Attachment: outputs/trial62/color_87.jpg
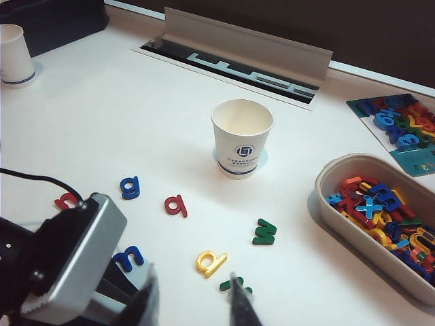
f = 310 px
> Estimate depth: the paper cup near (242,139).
About 34.8 cm
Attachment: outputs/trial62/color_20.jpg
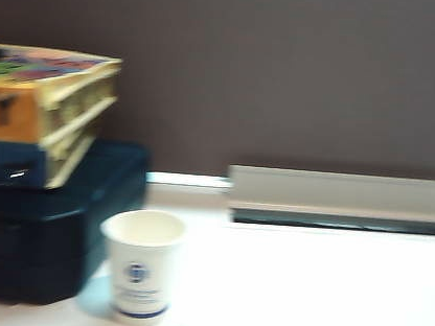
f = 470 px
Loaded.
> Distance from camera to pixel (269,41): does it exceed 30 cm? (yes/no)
Yes
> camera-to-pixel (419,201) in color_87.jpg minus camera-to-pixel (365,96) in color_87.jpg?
About -20.0 cm
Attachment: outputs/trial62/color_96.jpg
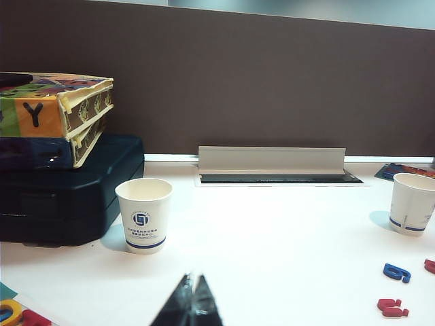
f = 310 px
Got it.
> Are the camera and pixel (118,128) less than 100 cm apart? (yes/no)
Yes
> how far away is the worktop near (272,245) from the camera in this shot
About 45.0 cm
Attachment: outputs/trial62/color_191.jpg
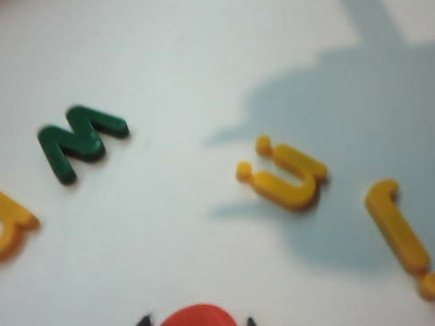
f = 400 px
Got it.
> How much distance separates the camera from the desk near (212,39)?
About 18.8 cm
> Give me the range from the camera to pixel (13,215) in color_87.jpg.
About 36.0 cm
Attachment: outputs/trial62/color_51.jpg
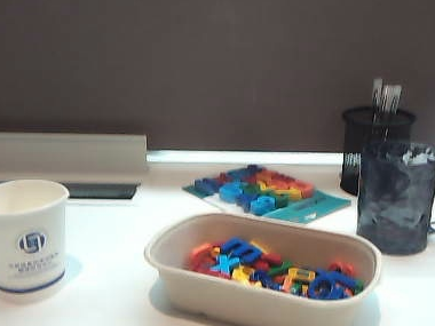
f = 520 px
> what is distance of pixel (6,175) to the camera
About 72.7 cm
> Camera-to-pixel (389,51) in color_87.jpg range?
About 53.7 cm
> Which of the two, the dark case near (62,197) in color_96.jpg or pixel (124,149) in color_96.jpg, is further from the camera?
Pixel (124,149) in color_96.jpg
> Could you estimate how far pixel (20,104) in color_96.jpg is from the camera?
About 38.7 cm
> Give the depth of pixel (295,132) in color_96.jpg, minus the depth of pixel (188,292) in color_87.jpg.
46.7 cm
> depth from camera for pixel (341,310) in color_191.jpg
About 12.4 cm
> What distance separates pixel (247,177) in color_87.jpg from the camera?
About 41.1 cm
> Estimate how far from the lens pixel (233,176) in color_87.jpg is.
About 40.7 cm
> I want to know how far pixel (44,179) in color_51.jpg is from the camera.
About 71.6 cm
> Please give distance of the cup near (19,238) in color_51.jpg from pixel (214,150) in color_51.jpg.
About 36.9 cm
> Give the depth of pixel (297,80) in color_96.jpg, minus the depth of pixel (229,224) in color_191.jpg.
58.6 cm
